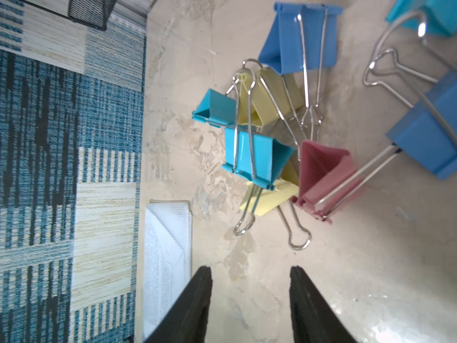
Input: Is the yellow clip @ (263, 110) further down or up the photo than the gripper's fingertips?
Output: In the photo, the yellow clip @ (263, 110) appears further up.
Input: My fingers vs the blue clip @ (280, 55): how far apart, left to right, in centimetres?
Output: Roughly 1.7 centimetres right for the blue clip @ (280, 55).
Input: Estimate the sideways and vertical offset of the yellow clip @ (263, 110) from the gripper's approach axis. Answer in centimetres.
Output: In the gripper's frame, pointing the fingers straight at the yellow clip @ (263, 110) calls for a shift of 0.8 centimetres right and 6.4 centimetres up.
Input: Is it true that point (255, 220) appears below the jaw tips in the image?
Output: No.
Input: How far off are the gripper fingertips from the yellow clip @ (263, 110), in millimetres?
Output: Distance is 94 millimetres.
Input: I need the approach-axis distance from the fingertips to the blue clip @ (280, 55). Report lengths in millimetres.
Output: Approximately 65 millimetres.
